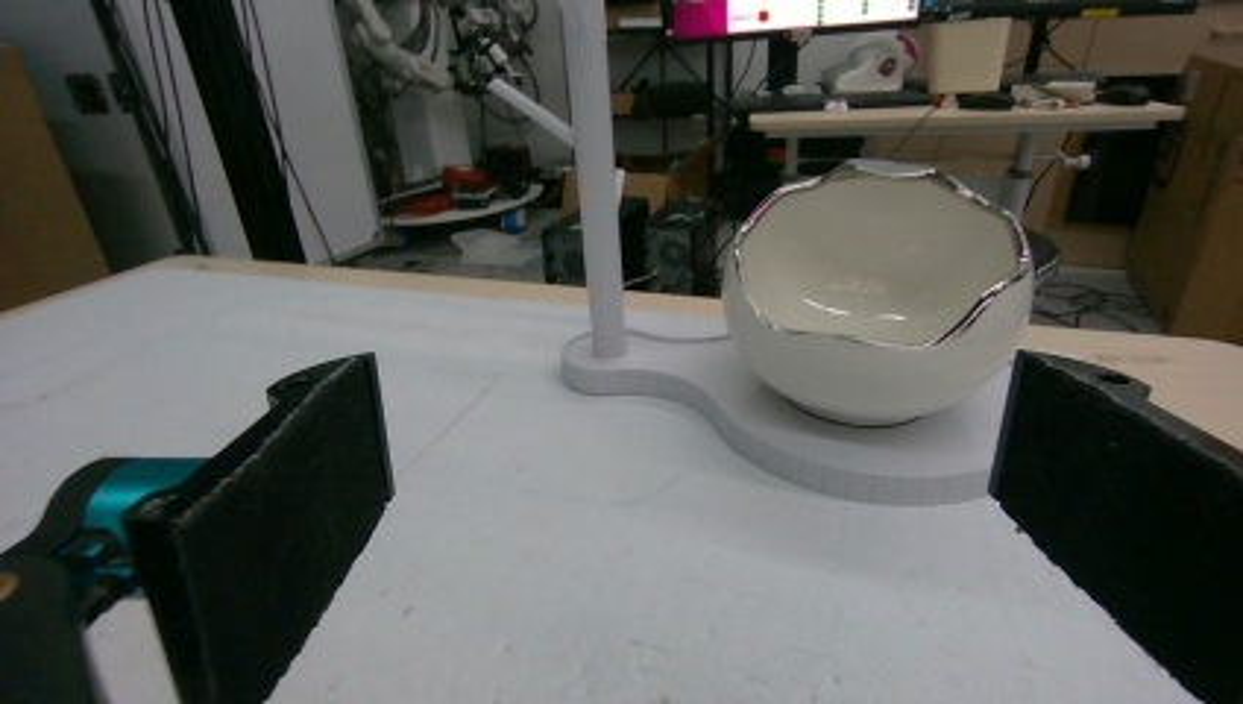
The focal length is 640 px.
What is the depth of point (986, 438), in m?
0.283
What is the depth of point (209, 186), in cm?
179.9
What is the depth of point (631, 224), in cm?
189.3
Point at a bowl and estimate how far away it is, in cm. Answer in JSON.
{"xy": [878, 294], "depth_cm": 31.7}
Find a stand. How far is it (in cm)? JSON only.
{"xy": [690, 388], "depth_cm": 34.1}
